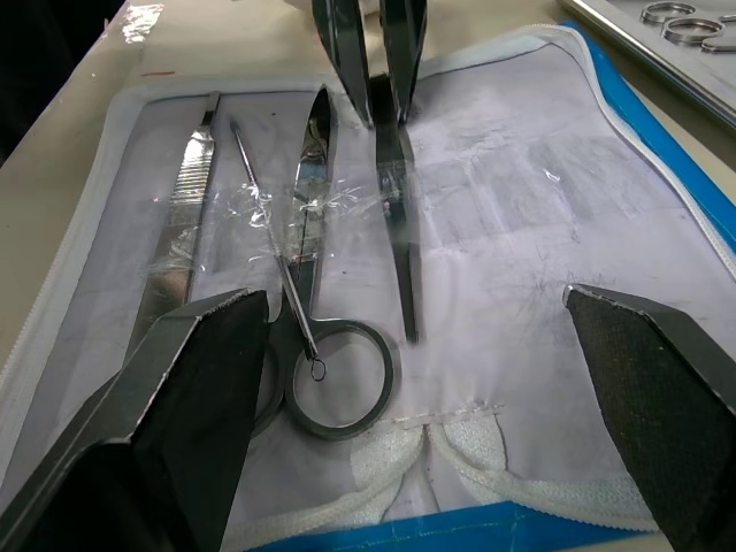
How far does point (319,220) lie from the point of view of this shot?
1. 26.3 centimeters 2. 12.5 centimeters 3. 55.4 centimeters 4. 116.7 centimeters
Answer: 2. 12.5 centimeters
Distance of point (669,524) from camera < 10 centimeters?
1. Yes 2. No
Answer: 1. Yes
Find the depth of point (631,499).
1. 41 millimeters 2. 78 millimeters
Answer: 2. 78 millimeters
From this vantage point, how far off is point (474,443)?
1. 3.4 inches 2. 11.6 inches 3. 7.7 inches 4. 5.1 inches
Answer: 1. 3.4 inches
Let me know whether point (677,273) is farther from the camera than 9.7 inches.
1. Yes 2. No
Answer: 2. No
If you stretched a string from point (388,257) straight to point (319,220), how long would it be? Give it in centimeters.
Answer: 2.3 centimeters
